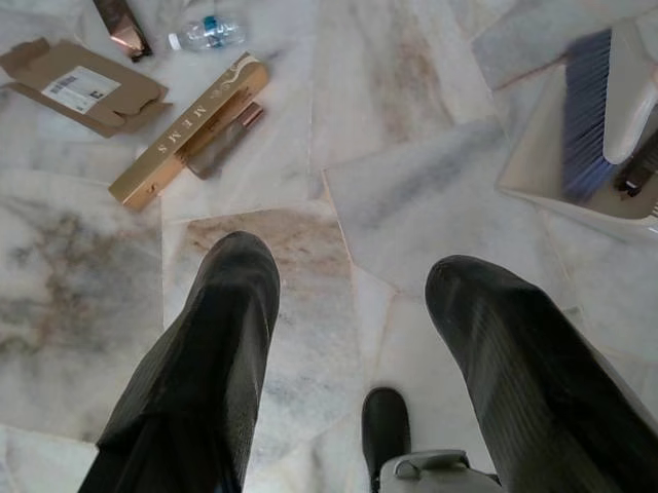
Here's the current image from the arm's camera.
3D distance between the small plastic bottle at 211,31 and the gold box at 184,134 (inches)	8.6
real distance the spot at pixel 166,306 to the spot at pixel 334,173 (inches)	15.2
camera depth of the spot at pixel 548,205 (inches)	27.2
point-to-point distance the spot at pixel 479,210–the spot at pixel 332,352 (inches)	14.0
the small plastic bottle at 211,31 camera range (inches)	31.0
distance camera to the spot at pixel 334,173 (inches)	29.9
